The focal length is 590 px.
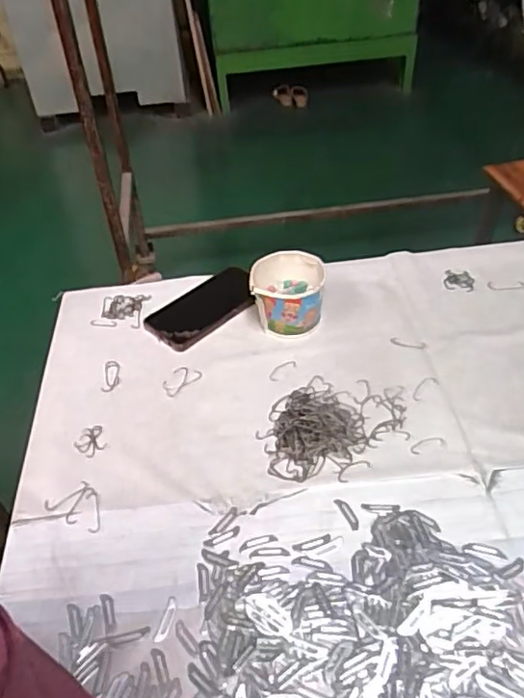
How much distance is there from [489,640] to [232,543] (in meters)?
0.23

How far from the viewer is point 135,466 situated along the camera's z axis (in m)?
0.61

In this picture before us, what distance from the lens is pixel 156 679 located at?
18.35 inches

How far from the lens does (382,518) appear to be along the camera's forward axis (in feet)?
1.81

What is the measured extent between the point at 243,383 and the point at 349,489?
0.605 feet

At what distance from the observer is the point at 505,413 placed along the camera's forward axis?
64.0 cm

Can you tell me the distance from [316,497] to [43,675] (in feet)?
0.99

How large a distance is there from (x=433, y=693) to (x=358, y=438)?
0.24 metres

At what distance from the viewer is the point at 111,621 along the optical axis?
0.50m

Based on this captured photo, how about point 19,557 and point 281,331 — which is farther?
point 281,331

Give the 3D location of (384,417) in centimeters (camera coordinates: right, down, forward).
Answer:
(13.5, 7.4, 64.8)

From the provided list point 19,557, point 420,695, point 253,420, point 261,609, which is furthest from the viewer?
point 253,420

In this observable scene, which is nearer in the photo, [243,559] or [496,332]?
[243,559]

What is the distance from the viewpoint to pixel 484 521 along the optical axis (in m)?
0.55

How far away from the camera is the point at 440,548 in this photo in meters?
0.53

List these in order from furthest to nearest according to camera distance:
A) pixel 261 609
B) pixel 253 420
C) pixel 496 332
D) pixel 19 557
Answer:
pixel 496 332
pixel 253 420
pixel 19 557
pixel 261 609

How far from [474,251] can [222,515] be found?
56.2 centimetres

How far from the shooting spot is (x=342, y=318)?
783mm

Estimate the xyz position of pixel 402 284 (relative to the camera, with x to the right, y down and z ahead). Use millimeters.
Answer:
(196, -91, 820)

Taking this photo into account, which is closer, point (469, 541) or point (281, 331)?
point (469, 541)

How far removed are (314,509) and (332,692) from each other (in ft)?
0.52

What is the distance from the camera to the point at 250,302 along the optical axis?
2.583 ft

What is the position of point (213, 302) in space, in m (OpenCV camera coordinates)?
(-0.066, -0.063, 0.794)
